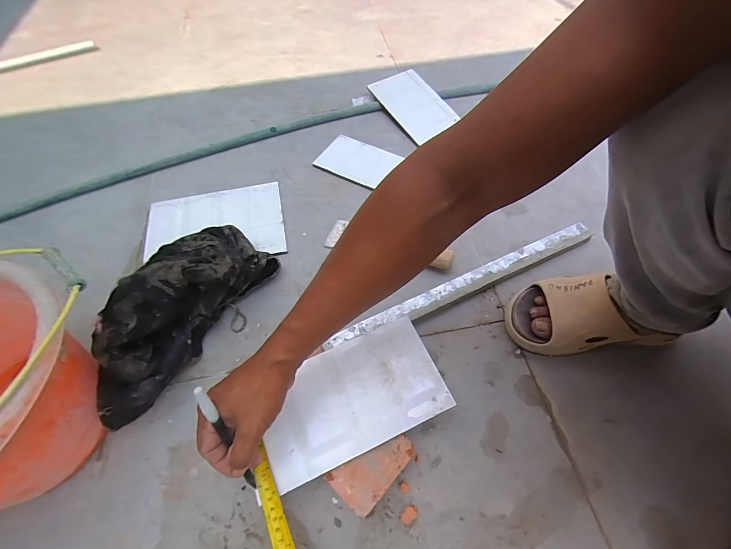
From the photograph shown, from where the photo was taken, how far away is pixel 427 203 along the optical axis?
0.904 ft

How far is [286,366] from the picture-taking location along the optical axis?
1.074 feet

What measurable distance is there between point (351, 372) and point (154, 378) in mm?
247

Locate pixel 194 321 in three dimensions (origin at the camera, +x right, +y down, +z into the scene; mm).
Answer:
(-249, 68, 490)

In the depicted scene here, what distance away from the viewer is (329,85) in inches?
32.62

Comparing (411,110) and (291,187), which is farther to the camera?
(411,110)

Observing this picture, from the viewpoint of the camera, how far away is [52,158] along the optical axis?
71.8 cm

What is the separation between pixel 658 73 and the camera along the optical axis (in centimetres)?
18.9

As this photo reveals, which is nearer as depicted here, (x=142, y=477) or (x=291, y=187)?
(x=142, y=477)

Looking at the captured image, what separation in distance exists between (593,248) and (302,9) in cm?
105.6

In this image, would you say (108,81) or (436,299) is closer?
(436,299)

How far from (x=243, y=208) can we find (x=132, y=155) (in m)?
0.296

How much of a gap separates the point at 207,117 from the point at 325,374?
2.244ft

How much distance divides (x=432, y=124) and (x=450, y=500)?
2.356ft

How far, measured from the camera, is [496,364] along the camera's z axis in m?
0.493

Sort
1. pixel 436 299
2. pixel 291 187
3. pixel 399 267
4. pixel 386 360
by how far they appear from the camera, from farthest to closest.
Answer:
1. pixel 291 187
2. pixel 436 299
3. pixel 386 360
4. pixel 399 267

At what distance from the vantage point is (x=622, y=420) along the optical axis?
0.445 metres

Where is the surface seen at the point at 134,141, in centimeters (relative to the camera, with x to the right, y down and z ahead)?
(-50.7, -29.1, 73.7)

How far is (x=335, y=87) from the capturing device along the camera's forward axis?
0.823 meters

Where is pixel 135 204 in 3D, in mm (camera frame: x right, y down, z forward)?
(-450, -137, 657)

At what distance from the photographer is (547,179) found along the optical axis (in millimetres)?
252

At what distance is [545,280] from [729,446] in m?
0.293

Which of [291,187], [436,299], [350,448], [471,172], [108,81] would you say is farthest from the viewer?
[108,81]
